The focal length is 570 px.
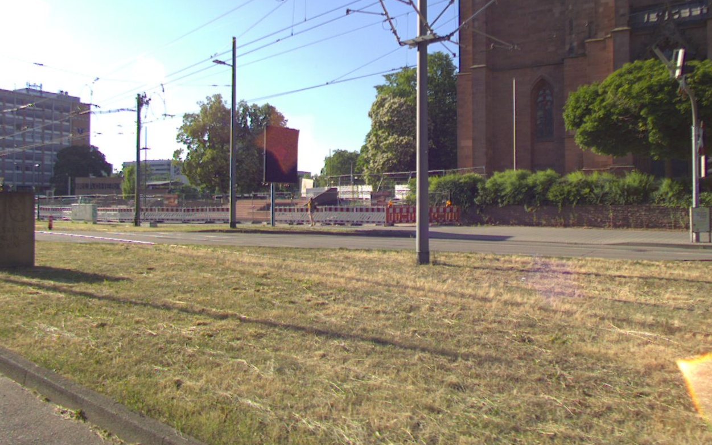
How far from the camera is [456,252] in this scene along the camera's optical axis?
1770cm

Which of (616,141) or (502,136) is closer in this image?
(616,141)

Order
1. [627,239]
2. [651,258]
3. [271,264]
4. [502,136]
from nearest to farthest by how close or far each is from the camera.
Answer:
[271,264] < [651,258] < [627,239] < [502,136]

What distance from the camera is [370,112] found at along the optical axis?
65.6 m

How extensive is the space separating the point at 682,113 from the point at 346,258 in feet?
53.4

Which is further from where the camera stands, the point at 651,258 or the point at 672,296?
the point at 651,258

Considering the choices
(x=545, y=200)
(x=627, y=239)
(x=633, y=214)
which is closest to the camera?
(x=627, y=239)

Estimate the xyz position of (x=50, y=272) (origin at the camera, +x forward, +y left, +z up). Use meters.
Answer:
(12.23, 6.58, -1.04)

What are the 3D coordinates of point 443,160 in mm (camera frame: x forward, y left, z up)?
(62166, -9596, 6598)

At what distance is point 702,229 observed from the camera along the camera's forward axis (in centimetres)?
2094

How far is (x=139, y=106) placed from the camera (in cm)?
3607

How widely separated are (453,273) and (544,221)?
63.5 ft

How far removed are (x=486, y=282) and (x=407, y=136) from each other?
52.4m

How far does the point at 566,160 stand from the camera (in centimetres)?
4123

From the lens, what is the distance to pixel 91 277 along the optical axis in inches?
454

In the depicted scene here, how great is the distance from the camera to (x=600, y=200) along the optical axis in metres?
28.1

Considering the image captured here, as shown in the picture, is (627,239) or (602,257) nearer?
(602,257)

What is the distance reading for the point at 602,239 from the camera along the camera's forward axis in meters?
23.7

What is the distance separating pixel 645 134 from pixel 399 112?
35.3 meters

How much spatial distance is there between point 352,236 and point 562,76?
2322 cm

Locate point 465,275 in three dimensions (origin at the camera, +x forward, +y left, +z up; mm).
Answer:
(11677, -2232, -1046)

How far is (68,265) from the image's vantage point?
45.9 ft

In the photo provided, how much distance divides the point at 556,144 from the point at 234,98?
999 inches
